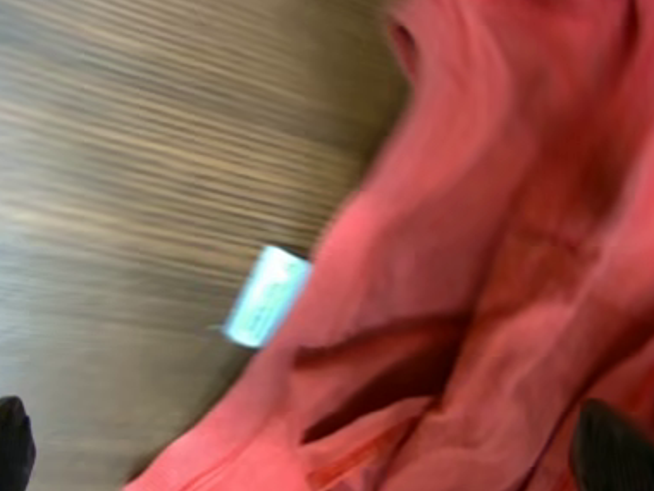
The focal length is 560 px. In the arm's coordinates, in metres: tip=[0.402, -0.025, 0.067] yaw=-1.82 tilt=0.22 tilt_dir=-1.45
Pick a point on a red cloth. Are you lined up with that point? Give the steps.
Red cloth: pixel (589, 243)
Spot straight below the gripper: (248, 244)
Error right in the image ≈ 0.105 m
Error up in the image ≈ -0.001 m
Image right, in the arm's axes = (cos(yaw), sin(yaw)) = (cos(-1.82), sin(-1.82)) = (-0.247, -0.969)
Image up, in the arm's axes = (-sin(yaw), cos(yaw)) = (0.969, -0.247)
Move = error right · image right + error up · image up = 0.105 · (-0.247, -0.969) + (-0.001) · (0.969, -0.247) = (-0.027, -0.101) m
Target = tip + move = (0.402, -0.025) + (-0.027, -0.101) = (0.375, -0.126) m
Length of the move = √((-0.027)² + (-0.101)²) = 0.105 m
Lined up (within 0.02 m)? 0.105 ≥ 0.02, so no
